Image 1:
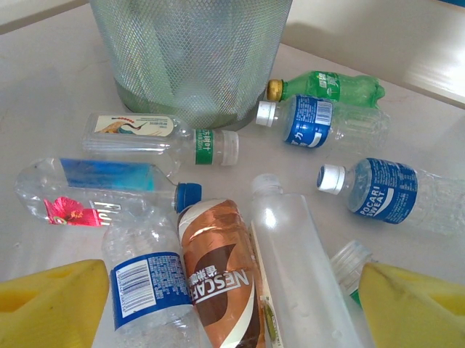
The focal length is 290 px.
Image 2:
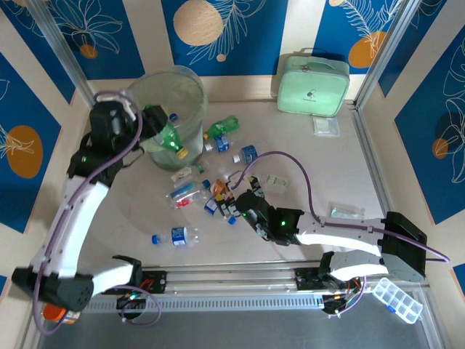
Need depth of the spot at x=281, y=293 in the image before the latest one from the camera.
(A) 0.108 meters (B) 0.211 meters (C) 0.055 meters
B
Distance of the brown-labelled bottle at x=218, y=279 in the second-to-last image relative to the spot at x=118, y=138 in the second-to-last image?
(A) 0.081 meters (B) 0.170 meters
B
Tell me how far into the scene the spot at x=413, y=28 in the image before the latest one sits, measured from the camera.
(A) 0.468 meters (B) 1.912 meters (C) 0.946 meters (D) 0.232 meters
A
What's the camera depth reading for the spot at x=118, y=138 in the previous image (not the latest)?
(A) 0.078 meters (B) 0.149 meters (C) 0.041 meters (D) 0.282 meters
D
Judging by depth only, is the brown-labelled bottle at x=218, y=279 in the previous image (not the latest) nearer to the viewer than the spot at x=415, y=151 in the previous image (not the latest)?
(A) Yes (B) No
A
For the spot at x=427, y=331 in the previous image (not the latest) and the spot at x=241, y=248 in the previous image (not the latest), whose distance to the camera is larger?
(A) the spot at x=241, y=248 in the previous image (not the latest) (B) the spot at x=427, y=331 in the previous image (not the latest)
A
